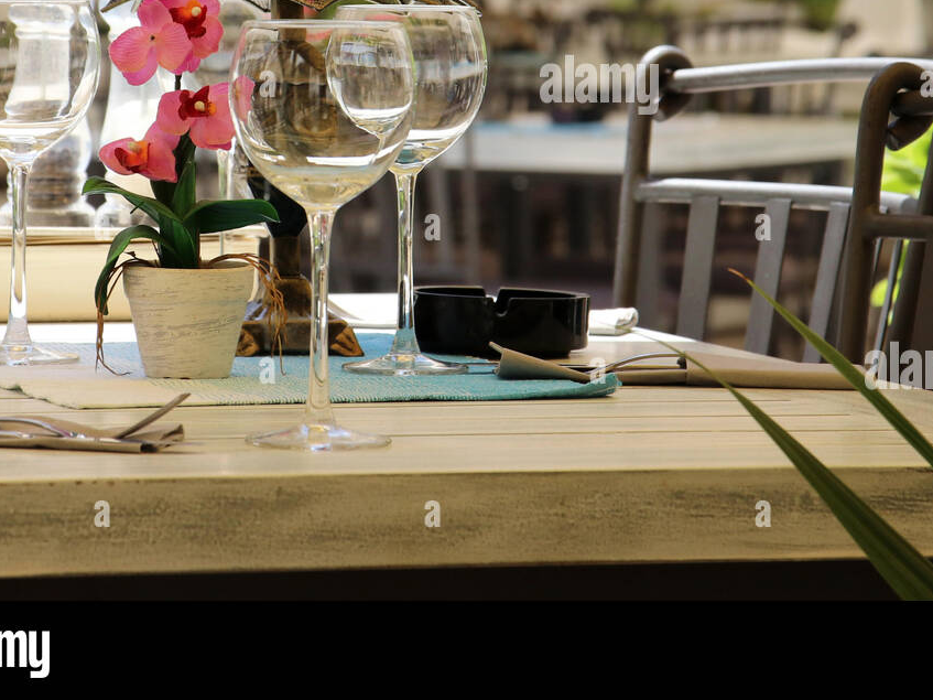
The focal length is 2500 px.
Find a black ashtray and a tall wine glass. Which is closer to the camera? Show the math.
Black ashtray: pixel (499, 320), depth ≈ 149.2 cm
Tall wine glass: pixel (322, 154), depth ≈ 120.7 cm
Depths: 120.7 < 149.2
Closer to the camera: tall wine glass
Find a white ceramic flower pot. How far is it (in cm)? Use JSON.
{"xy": [188, 318], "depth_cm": 139.5}
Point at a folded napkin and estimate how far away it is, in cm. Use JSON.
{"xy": [741, 374], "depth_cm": 142.3}
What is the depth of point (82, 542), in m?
1.119
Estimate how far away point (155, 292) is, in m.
1.388
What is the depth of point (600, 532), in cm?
115.8
